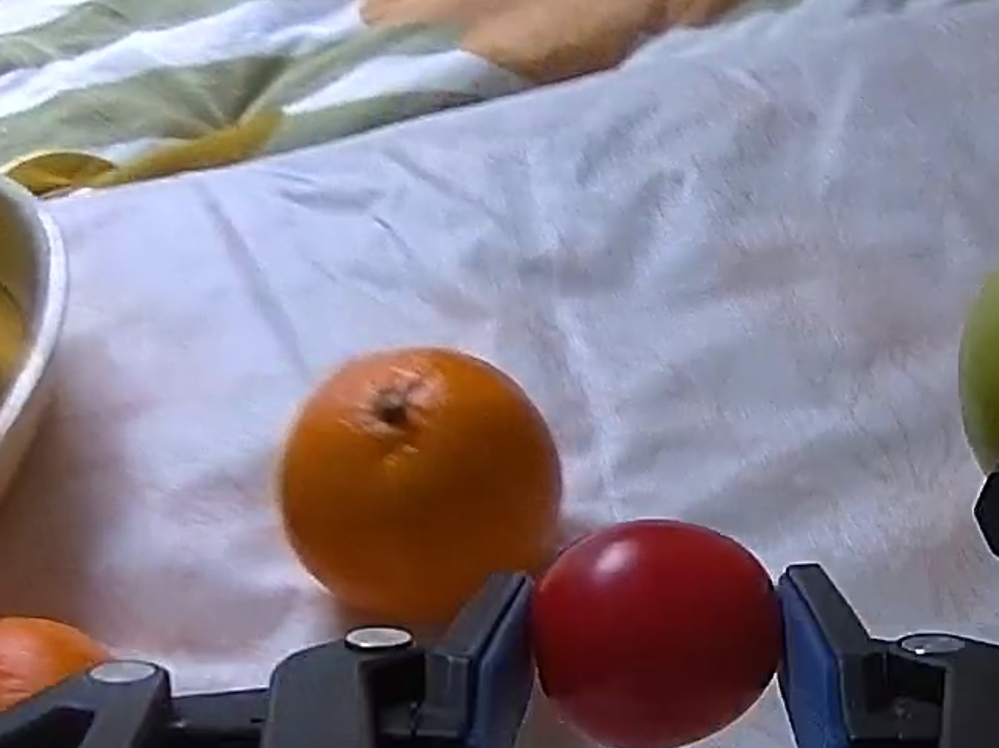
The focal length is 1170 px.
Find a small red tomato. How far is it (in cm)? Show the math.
Position in the image: (652, 626)
Edges: (637, 521), (674, 746)
Apparent size = √((674 − 637)² + (746 − 521)²) = 228 px
Actual size ≈ 2.9 cm
Distance = focal length × actual size ÷ apparent size = 1170 × 2.9 ÷ 228 = 14.9 cm
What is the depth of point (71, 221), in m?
0.352
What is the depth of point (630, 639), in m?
0.138
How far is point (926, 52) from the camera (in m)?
0.416
